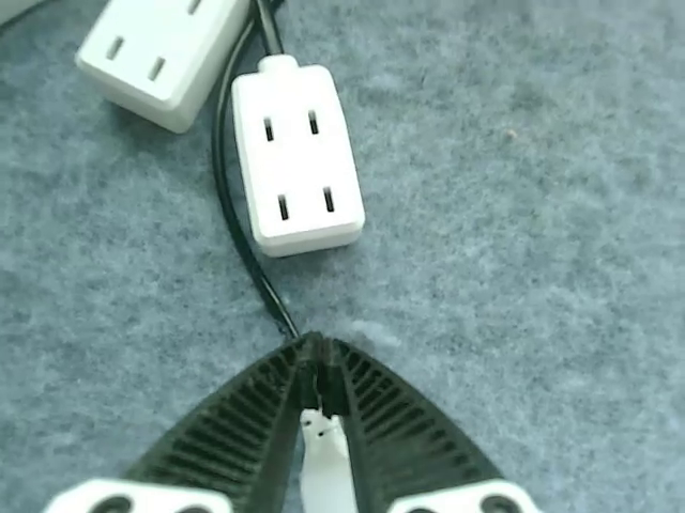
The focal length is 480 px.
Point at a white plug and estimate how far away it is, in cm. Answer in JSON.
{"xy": [305, 207], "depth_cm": 12.5}
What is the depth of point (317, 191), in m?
0.126
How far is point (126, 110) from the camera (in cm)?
14.7
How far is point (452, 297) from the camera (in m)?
0.143
